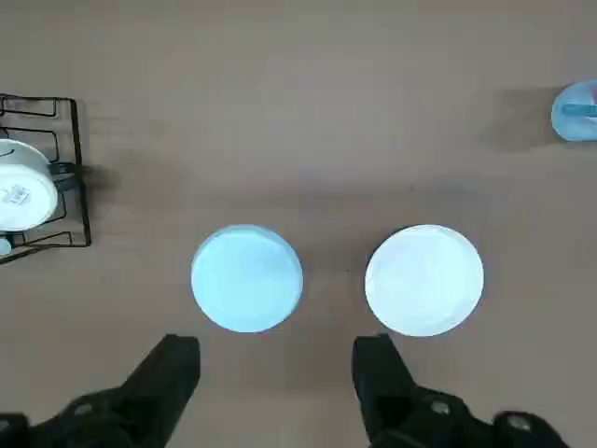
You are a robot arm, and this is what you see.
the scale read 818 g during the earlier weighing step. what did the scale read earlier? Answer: 818 g
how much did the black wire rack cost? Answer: the photo can't tell me what the rack cost.
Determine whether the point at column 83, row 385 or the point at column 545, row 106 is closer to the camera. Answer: The point at column 545, row 106
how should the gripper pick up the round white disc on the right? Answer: gently, by its rim
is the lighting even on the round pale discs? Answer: no, they look very bright and washed out, with soft shadows around them.
